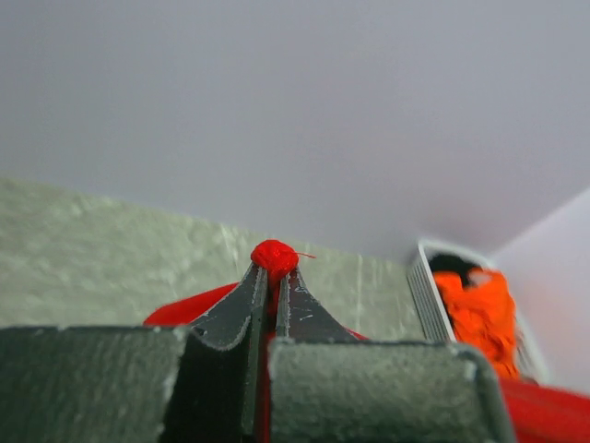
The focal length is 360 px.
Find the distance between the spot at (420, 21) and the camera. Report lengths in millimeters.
The camera is 511mm from the spot at (420, 21).

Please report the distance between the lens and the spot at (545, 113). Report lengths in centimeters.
Around 65cm.

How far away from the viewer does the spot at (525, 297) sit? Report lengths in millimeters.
Maybe 886mm.

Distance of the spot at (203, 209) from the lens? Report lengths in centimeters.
76cm from the camera.

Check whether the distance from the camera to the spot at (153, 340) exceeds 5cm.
no

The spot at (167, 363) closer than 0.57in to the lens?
no

